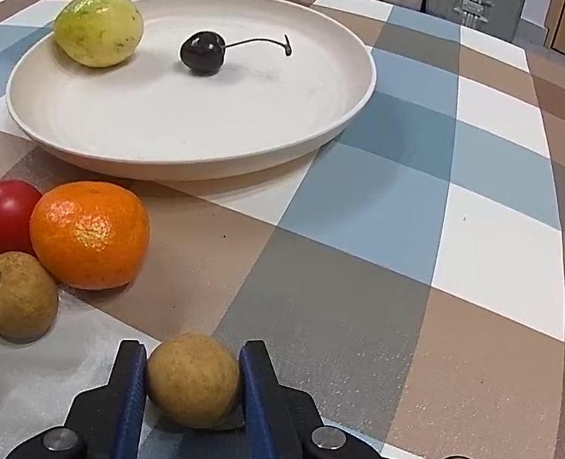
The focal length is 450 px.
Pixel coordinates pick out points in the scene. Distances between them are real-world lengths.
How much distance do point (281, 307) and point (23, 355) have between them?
0.091 metres

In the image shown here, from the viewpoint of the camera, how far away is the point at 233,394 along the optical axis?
0.351ft

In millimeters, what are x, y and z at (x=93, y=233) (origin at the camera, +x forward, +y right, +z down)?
(125, -56, 1)

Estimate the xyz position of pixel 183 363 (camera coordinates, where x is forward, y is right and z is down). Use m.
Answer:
(0.105, -0.024, 0.033)

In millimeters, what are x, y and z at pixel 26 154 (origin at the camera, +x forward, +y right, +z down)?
(198, -129, -40)

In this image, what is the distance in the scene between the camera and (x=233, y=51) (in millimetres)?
267

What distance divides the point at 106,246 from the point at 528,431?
155mm

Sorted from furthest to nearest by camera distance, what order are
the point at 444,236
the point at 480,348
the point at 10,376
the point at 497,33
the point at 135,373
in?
the point at 497,33, the point at 444,236, the point at 480,348, the point at 10,376, the point at 135,373

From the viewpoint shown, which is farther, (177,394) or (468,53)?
(468,53)

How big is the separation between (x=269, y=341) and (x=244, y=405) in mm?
35

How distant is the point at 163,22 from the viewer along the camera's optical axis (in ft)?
0.927

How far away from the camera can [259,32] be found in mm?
281

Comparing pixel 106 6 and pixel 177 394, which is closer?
pixel 177 394

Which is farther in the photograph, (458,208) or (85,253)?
(458,208)

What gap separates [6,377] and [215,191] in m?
0.113

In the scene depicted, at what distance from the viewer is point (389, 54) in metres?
0.299

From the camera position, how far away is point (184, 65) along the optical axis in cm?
25.5

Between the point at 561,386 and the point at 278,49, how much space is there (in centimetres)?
24.2

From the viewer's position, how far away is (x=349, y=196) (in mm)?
194

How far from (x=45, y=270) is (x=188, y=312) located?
1.98 inches

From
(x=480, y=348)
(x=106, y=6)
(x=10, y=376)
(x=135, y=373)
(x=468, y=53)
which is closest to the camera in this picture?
(x=135, y=373)

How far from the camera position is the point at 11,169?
0.620ft

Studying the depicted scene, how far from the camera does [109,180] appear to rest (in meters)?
0.188
